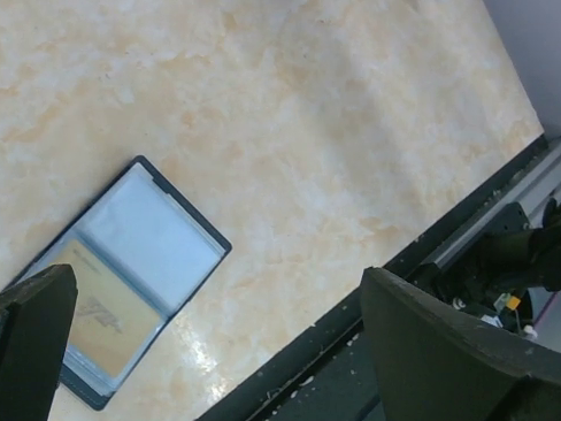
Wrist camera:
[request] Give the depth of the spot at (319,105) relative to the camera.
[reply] 503 millimeters
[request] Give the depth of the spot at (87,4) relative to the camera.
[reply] 378 millimeters
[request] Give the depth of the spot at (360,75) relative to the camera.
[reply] 549 millimeters
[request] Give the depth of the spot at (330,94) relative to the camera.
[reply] 516 millimeters
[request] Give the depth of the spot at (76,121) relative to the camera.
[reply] 355 millimeters
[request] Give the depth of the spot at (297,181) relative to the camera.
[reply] 468 millimeters
